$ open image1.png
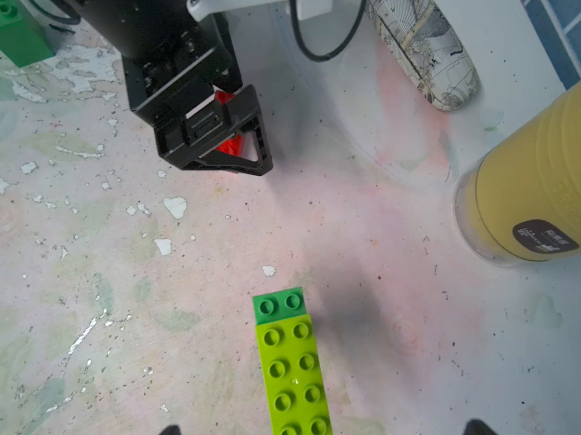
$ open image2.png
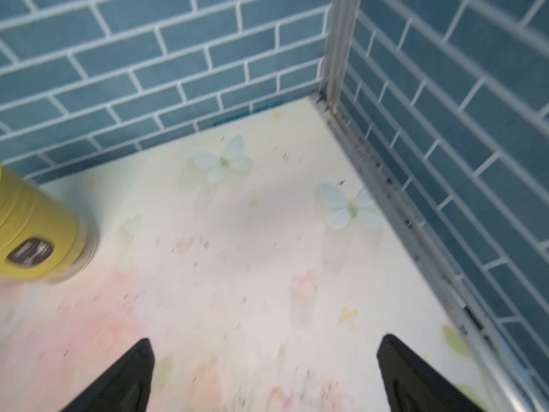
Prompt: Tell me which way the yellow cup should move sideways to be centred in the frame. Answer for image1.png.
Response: Left

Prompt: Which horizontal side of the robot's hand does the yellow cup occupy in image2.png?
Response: Left

